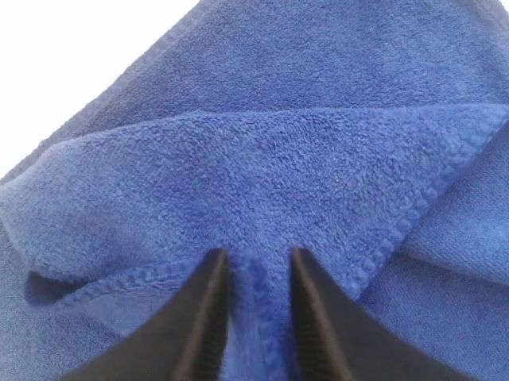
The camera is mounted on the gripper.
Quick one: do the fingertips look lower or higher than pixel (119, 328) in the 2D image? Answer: higher
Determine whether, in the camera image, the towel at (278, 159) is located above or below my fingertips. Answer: above
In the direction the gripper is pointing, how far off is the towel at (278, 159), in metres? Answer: 0.031m
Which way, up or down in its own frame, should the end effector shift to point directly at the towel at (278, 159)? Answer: up
